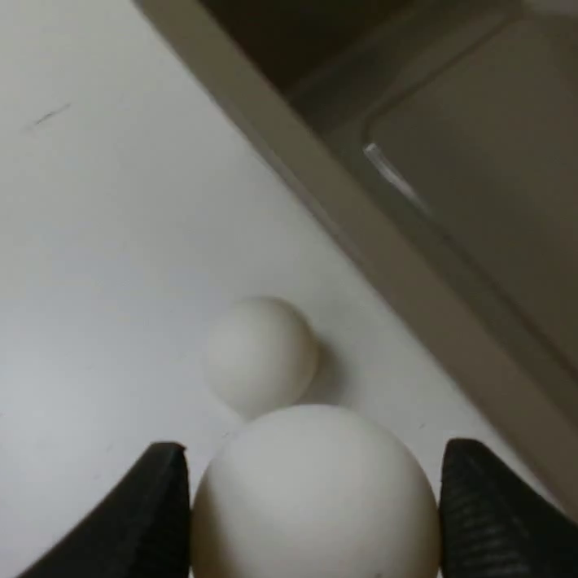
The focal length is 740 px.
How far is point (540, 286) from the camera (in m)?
0.285
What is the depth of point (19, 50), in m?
0.326
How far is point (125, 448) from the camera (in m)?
0.265
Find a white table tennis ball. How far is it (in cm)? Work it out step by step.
Location: (315, 501)
Edge pixels: (196, 495), (433, 495)
Span in pixels = 433 − 196 = 237 px
Real span ≈ 3.6 cm
Distance = focal length × real span ÷ span in pixels = 740 × 3.6 ÷ 237 = 11.2 cm
